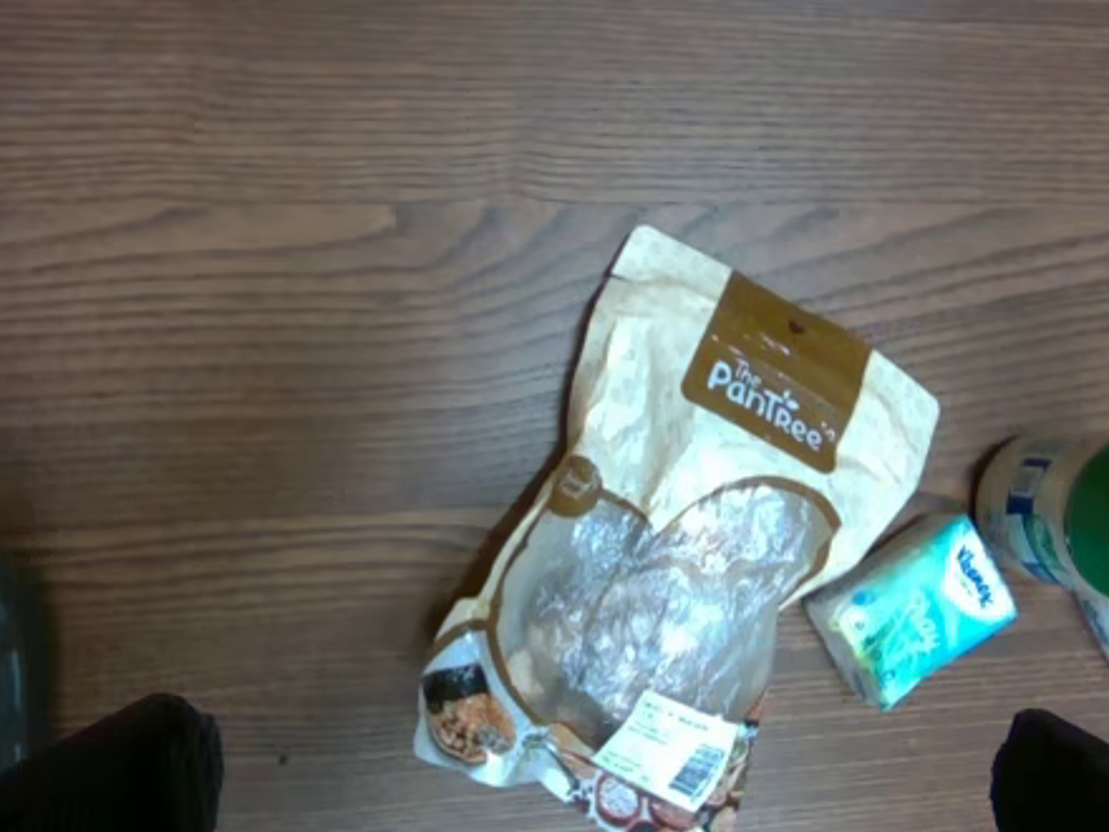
Is a rightward sweep from the image centre the one that risks meeting the teal-green wrapper? -> yes
If the teal-green wrapper slid sideways at a constant speed, which way, right or left, would get it out of the photo later? -> left
